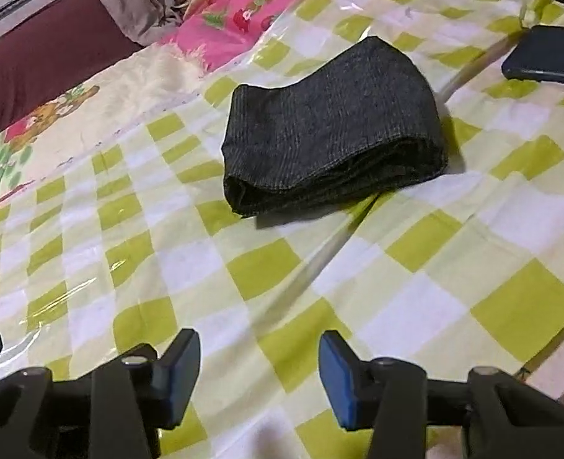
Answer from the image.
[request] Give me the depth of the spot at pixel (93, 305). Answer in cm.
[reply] approximately 41.2 centimeters
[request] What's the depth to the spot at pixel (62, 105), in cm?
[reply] approximately 111.2 centimeters
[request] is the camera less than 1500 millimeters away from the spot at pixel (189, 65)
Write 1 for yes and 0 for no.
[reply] 1
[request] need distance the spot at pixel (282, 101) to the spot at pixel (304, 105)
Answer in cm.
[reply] approximately 3.0 centimeters
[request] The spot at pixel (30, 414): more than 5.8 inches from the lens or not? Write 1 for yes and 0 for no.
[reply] 0
